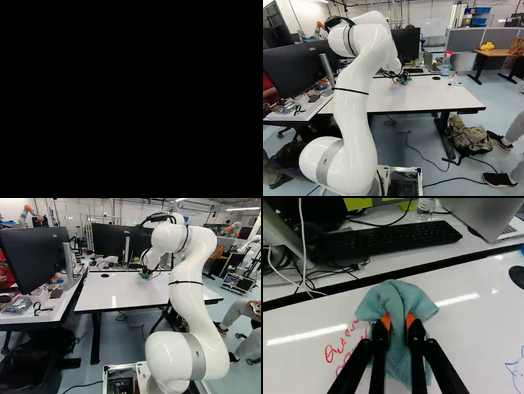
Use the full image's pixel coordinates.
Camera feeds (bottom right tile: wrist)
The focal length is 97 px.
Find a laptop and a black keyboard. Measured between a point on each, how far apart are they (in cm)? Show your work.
Laptop: pixel (487, 216), depth ≈ 27.7 cm
Black keyboard: pixel (390, 240), depth ≈ 28.0 cm
Offset in the image plane ≈ 30.2 cm
Depth offset = 28.0 - 27.7 = 0.3 cm
Straight-line distance = sqrt(offset in the image plane^2 + depth offset^2) = sqrt(30.2^2 + 0.3^2) = 30.2 cm
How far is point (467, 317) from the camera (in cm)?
21.0
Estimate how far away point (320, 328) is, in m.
0.209
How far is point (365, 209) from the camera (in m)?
0.415
